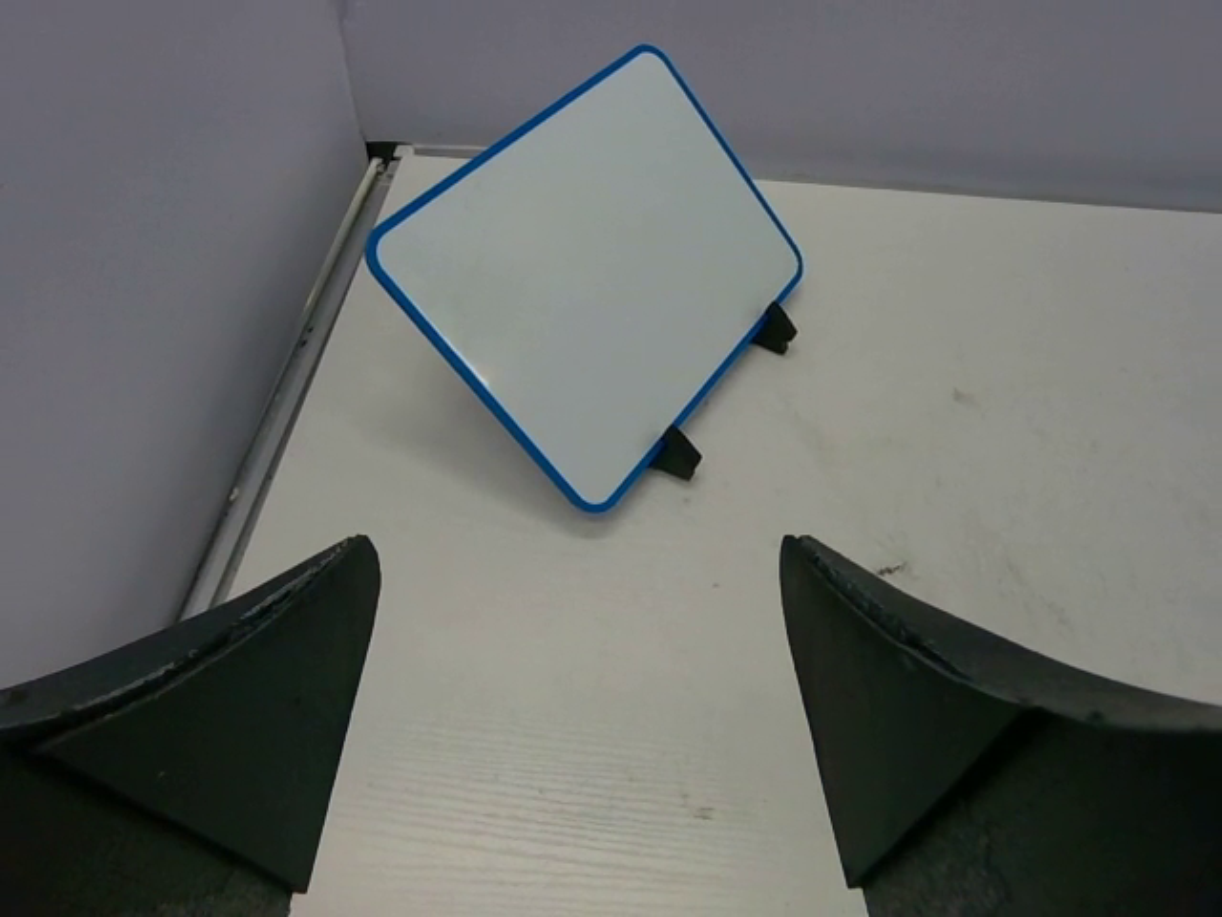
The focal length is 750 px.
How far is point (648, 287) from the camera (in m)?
0.50
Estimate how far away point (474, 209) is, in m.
0.44
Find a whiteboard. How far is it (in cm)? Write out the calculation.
Pixel: (596, 266)
Opposite edges: (499, 142), (710, 386)
Size in the image = √((710 − 499)² + (386 − 142)²) = 323 px
Real size ≈ 20.7 cm
Depth = focal length × real size / size in the image = 750 × 20.7 / 323 = 48.1 cm
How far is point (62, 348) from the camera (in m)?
0.38
